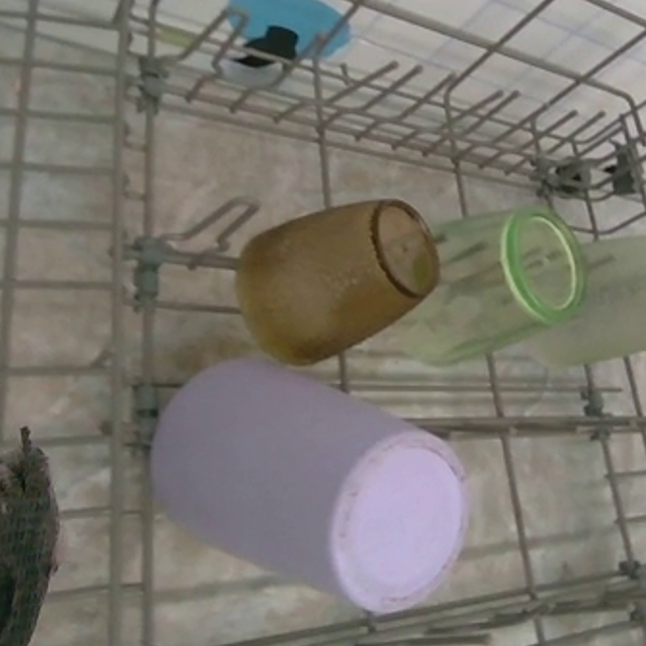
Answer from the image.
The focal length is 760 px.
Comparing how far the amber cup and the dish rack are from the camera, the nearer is the amber cup.
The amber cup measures 6cm across.
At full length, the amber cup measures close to 10cm.
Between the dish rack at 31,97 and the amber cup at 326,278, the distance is 21cm.
